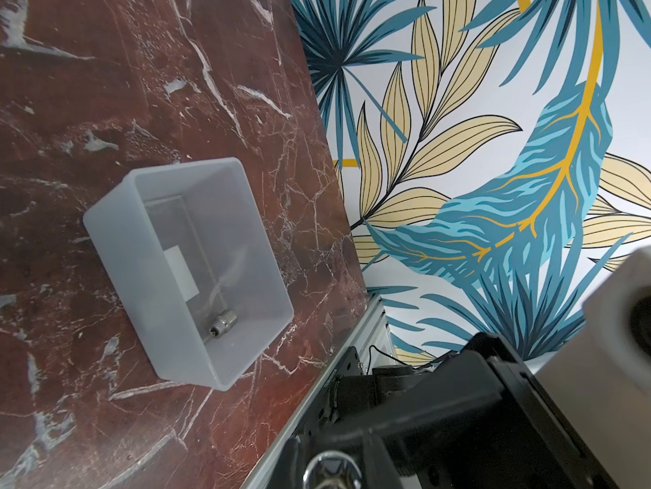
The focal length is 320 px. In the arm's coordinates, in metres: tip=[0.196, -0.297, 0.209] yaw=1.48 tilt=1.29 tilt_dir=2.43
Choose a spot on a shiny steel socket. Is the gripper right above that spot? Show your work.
Shiny steel socket: pixel (330, 485)
Going straight down, the gripper lands at: (14, 441)
Error right in the image ~ -0.020 m, after correcting for the viewing angle (in raw pixels, the point is right of the landing spot)
Error up in the image ~ -0.006 m
Image right, in the arm's axes = (cos(yaw), sin(yaw)) = (cos(1.48), sin(1.48)) = (0.091, 0.996)
Image up, in the arm's axes = (-sin(yaw), cos(yaw)) = (-0.996, 0.091)
Move = error right * image right + error up * image up = -0.020 * (0.091, 0.996) + (-0.006) * (-0.996, 0.091) = (0.004, -0.020) m
Target = tip + move = (0.196, -0.297) + (0.004, -0.020) = (0.200, -0.317) m
Distance to move = sqrt(0.004**2 + (-0.020)**2) = 0.02040 m
Lined up (within 0.02 m)? 0.02040 >= 0.02, so no
